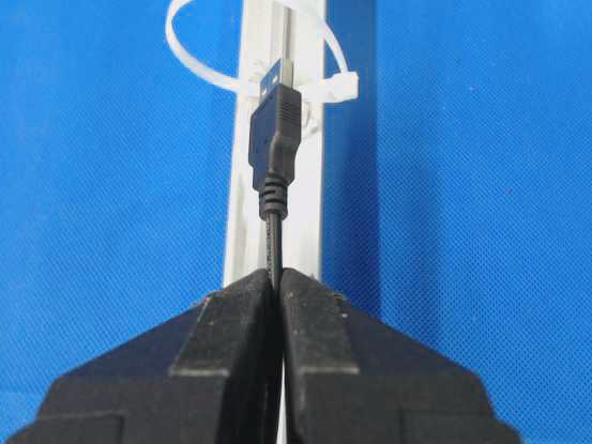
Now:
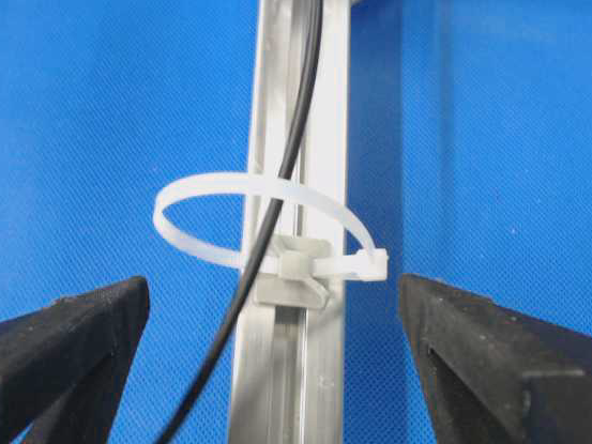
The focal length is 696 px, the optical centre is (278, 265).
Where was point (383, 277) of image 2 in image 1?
[355, 96]
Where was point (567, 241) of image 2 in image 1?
[518, 96]
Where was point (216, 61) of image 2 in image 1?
out of view
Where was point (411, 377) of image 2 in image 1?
[383, 202]
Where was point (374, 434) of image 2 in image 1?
[351, 246]
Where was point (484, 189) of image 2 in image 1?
[446, 56]
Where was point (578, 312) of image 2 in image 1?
[526, 152]
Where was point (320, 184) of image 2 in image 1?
[303, 35]
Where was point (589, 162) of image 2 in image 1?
[537, 33]
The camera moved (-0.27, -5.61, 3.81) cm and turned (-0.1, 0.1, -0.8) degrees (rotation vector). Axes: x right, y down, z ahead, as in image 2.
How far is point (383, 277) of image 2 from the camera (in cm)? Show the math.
In image 1: (355, 96)
Lens distortion: small
With the camera's turn undone = (355, 96) rotated by (0.1, -0.1, 0.8) degrees = (356, 96)
Shift in y = 96 - 277 = -181 px
Pixels from centre = 96 - 265 = -169 px
Depth = (focal length · move down - pixels from centre · move ahead) / shift = (696 · (-5.61) - (-169) · 3.81) / (-181) = (-3904.56 - (-643.89)) / (-181) = -3260.67 / (-181) = 18.0 cm
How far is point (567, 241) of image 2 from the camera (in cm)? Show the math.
In image 1: (518, 96)
Lens distortion: small
With the camera's turn undone = (518, 96) rotated by (0.1, -0.1, 0.8) degrees = (519, 98)
Shift in y = 98 - 241 = -143 px
Pixels from centre = 98 - 265 = -167 px
Depth = (focal length · move down - pixels from centre · move ahead) / shift = (696 · (-5.61) - (-167) · 3.81) / (-143) = (-3904.56 - (-636.27)) / (-143) = -3268.29 / (-143) = 22.9 cm
